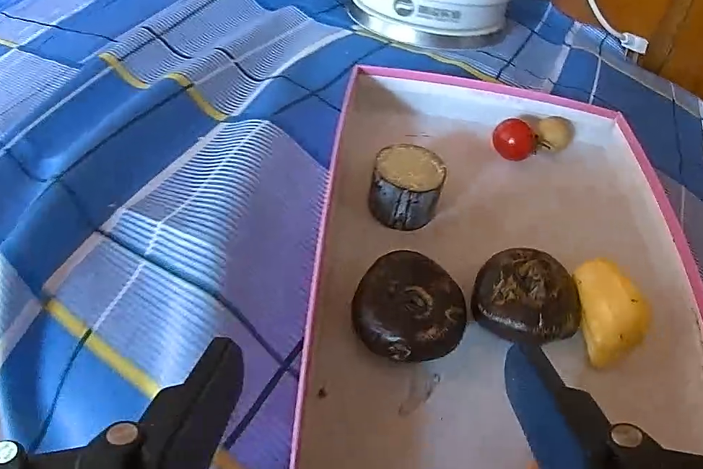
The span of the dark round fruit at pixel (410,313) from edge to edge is 1.7 inches.
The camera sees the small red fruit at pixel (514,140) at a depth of 9.7 inches.
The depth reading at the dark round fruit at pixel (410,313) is 6.3 inches.
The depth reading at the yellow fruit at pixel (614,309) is 6.4 inches.
